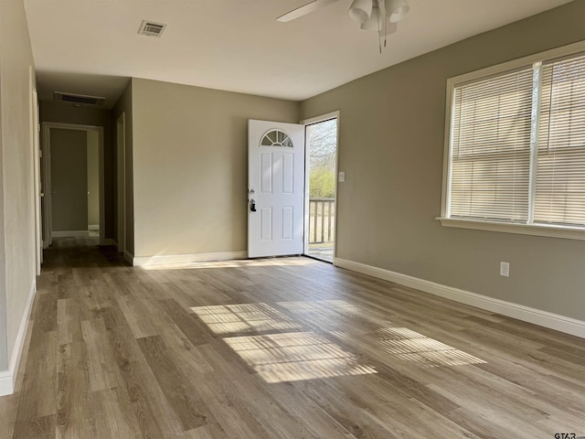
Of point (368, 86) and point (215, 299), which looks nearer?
point (215, 299)

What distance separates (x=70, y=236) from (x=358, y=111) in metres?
6.72

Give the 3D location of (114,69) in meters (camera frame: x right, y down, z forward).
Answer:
(-2.11, -1.79, 4.77)

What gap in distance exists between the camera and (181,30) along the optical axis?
3594mm

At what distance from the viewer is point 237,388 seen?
2082 mm

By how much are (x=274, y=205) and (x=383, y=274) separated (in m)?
2.16

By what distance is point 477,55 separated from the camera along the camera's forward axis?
3613 mm

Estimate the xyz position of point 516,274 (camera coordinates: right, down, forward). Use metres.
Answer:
(1.86, 0.46, 3.33)

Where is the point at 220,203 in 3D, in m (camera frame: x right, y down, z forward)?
(-1.06, -0.24, 5.92)

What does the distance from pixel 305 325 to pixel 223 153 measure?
3510 mm

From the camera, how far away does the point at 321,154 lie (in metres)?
8.49

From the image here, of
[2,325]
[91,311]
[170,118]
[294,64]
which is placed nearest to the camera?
[2,325]

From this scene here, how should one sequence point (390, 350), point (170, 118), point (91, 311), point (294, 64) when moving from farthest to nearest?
point (170, 118) → point (294, 64) → point (91, 311) → point (390, 350)

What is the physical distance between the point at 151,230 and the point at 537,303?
14.7 ft

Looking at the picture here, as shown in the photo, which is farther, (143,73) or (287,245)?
(287,245)

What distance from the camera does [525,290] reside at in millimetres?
3273

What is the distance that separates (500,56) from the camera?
11.3ft

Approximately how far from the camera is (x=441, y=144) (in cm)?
396

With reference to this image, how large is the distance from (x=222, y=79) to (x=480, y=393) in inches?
179

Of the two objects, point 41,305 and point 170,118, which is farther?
point 170,118

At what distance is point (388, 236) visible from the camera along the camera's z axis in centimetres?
465

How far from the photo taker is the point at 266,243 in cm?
614

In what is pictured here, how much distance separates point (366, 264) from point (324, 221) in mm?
2600
